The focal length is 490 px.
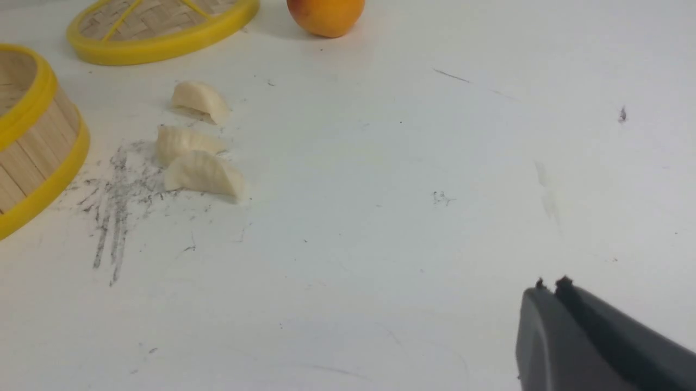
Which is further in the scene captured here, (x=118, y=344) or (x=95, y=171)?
(x=95, y=171)

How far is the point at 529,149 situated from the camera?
33.5 cm

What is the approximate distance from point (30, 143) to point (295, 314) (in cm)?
22.9

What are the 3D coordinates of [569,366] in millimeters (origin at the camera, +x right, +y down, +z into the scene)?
(36, 27, 81)

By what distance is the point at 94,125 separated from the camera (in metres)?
0.44

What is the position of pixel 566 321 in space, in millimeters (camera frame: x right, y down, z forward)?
(43, 23, 98)

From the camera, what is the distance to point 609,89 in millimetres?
369

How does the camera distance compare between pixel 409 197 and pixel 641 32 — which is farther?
pixel 641 32

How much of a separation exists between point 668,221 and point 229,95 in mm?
352

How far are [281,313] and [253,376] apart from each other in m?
0.04

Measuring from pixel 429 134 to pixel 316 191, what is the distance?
0.10m

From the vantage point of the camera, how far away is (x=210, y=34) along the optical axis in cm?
51.5

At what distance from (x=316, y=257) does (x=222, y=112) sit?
0.20 metres

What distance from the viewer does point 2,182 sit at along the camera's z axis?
13.14 inches

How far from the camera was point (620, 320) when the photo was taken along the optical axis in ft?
0.32

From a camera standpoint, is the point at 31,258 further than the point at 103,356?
Yes

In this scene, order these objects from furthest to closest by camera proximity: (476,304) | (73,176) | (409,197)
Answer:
1. (73,176)
2. (409,197)
3. (476,304)

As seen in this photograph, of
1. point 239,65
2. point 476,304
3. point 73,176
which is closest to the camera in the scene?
point 476,304

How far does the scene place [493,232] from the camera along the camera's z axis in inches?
11.31

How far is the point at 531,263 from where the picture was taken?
268mm

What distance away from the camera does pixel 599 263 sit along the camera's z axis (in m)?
0.26

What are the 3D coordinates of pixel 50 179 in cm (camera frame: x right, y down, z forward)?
(-21.9, -1.7, 36.3)

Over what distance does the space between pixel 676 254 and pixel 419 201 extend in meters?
0.14
